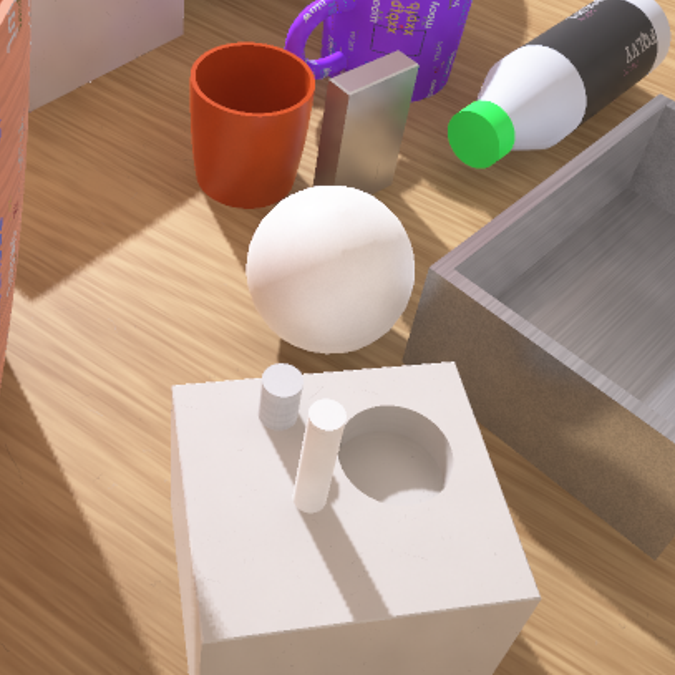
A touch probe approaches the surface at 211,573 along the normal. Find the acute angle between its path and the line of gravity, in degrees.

0 degrees

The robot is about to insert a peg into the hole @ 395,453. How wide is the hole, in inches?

1.4 in

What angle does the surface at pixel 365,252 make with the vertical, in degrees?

54 degrees

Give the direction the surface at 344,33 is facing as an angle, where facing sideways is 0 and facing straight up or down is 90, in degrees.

2 degrees

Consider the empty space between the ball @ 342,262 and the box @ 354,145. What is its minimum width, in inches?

1.3 in

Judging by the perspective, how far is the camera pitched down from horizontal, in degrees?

50 degrees

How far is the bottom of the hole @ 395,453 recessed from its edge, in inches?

0.6 in

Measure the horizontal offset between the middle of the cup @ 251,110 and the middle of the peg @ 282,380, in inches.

7.4 in

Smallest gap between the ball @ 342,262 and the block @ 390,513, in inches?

1.7 in

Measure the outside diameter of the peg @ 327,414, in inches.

0.4 in

